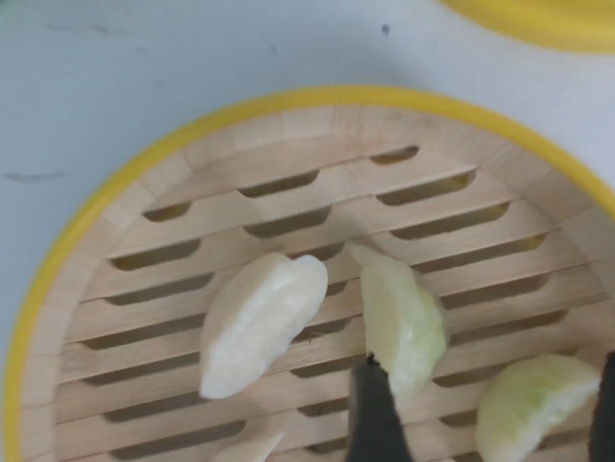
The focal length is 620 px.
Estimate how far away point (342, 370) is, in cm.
24.4
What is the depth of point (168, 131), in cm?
29.5
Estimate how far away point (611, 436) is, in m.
0.103
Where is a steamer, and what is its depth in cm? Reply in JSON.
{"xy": [69, 235], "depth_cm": 22.7}
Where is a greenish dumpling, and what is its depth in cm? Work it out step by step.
Pixel: (523, 406)
Edge pixels: (479, 453), (574, 356)
Size in the image = sqrt((574 - 479)^2 + (453 - 356)^2) = 136 px
Actual size ≈ 4.9 cm
Distance = focal length * actual size / size in the image = 620 * 4.9 / 136 = 22.3 cm
